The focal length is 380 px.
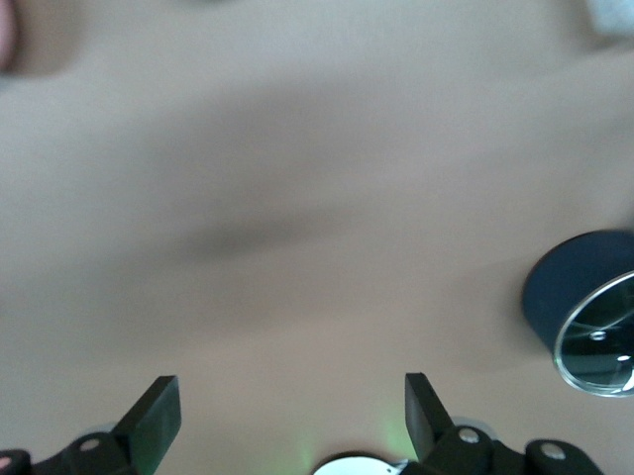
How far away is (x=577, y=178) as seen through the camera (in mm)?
392

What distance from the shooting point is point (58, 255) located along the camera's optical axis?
16.86 inches

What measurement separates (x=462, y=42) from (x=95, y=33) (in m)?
0.32

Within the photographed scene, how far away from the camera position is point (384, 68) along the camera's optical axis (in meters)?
0.34

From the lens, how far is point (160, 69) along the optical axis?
341 mm

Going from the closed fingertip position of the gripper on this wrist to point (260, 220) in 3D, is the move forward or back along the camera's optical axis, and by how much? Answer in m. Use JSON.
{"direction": "forward", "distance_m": 0.246}

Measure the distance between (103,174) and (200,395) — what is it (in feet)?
1.06

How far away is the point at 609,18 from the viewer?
316mm

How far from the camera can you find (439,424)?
11.3cm

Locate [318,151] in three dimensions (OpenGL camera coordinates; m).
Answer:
(-0.001, 0.086, -0.377)

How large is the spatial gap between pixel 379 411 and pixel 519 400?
0.662ft

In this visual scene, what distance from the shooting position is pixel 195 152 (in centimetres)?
37.6

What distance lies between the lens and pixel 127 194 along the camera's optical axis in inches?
15.56

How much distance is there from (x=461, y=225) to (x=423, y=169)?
0.08 m

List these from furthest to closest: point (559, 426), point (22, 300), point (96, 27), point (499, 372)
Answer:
point (559, 426) → point (499, 372) → point (22, 300) → point (96, 27)

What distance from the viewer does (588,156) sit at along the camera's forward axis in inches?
15.02

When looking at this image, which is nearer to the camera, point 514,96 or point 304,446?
point 514,96

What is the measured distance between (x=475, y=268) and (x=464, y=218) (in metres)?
0.07

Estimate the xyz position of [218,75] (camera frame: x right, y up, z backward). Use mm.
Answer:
(-91, 147, -344)

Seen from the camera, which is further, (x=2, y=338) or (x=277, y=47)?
(x=2, y=338)

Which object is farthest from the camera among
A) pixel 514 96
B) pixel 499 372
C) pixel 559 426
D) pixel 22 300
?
pixel 559 426

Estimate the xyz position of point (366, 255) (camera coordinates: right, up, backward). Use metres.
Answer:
(0.052, -0.019, -0.432)

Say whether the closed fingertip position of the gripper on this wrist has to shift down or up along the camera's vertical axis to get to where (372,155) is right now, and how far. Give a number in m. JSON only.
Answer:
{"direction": "up", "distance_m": 0.142}

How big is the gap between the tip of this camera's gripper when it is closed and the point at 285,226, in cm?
26.1

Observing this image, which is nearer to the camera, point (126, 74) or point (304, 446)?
point (126, 74)

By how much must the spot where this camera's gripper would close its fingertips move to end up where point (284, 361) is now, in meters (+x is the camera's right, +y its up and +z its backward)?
(-0.035, -0.102, -0.342)

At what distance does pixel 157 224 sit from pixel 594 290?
44.5 centimetres
